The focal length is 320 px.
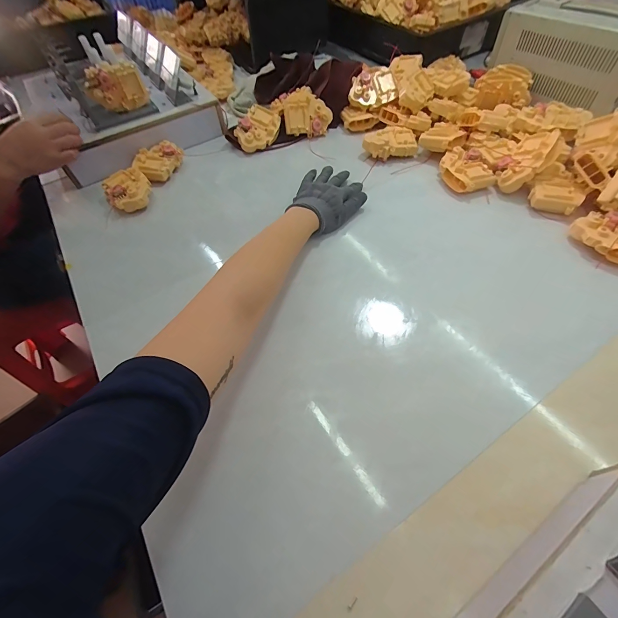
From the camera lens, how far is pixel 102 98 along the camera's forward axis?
591 mm

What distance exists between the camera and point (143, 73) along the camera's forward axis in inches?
29.10

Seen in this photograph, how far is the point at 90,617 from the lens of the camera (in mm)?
147

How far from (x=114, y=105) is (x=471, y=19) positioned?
0.842 meters

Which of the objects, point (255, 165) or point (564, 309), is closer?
point (564, 309)

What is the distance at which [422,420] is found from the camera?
0.349 meters

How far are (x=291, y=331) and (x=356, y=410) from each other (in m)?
0.126

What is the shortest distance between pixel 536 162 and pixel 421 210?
6.98 inches

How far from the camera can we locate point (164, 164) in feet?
2.000

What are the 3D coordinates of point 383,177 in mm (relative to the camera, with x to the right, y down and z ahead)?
(136, -241, 593)

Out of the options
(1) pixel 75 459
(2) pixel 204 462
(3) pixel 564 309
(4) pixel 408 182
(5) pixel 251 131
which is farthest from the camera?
(5) pixel 251 131

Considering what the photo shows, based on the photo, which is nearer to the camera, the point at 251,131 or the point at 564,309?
the point at 564,309

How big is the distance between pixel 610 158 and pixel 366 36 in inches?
29.05

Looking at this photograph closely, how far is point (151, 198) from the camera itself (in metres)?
0.570

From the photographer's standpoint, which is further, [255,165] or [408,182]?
[255,165]

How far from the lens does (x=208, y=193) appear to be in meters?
0.584

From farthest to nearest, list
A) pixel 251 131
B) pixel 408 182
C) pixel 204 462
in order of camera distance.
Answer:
pixel 251 131 → pixel 408 182 → pixel 204 462

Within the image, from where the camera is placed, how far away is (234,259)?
347mm

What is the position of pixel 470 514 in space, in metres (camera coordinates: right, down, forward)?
(0.146, 0.185, 0.292)

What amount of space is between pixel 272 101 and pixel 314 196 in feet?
1.217

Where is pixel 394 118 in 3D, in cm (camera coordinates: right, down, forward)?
(17.1, -38.2, 65.2)

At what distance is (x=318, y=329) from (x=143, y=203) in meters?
0.390

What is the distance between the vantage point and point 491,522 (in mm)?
288
